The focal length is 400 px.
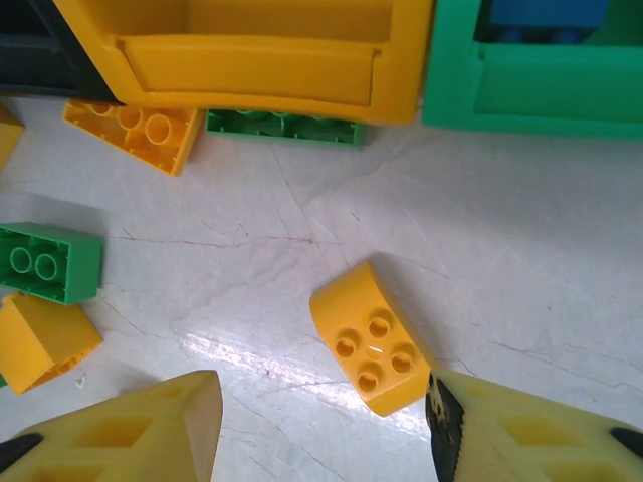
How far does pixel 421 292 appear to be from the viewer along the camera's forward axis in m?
0.171

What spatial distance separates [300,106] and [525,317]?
12.3 cm

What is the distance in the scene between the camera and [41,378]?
20.2cm

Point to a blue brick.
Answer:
[548, 12]

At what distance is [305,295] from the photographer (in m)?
0.184

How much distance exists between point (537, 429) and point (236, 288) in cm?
14.6

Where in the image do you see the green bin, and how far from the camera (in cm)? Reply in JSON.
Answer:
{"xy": [532, 90], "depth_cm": 11.7}

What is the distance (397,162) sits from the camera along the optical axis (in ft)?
0.550

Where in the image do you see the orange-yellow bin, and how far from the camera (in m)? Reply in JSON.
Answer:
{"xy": [251, 70], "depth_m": 0.137}

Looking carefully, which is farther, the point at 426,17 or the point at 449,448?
the point at 426,17

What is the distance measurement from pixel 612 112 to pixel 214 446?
143 millimetres

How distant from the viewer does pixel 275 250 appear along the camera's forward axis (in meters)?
0.186

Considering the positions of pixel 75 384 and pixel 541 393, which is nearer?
pixel 541 393

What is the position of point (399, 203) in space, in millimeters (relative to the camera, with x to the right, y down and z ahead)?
(35, -17, 169)

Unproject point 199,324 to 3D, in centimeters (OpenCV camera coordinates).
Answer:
(-6.0, 4.2, 20.0)

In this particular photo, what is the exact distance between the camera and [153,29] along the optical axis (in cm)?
15.9

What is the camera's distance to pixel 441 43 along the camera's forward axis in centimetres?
10.9

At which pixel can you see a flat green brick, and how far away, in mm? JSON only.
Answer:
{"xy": [286, 128], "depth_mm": 159}

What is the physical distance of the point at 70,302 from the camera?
19.2 centimetres

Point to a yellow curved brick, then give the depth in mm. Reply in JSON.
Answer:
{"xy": [370, 336], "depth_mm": 155}

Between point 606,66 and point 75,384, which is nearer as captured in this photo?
point 606,66
